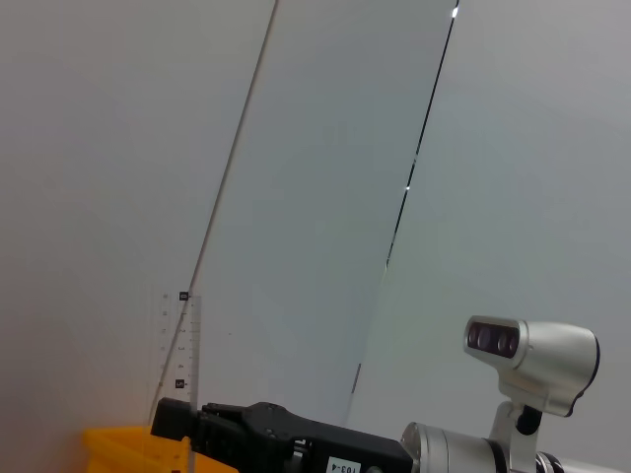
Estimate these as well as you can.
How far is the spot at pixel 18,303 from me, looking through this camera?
40.9 centimetres
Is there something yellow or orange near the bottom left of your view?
Yes, there is a yellow-orange object near the bottom left.
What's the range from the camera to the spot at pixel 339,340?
81.7 centimetres
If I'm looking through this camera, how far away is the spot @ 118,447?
44.3 centimetres
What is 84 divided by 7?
84 divided by 7 is 12.
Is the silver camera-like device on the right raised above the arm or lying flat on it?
It is raised above the arm on a small mount.
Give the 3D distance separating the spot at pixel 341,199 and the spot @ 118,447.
41.0 centimetres
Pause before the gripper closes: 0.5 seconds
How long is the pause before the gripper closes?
The pause before the gripper closes is 0.5 seconds.
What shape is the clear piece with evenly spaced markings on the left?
A long, thin strip
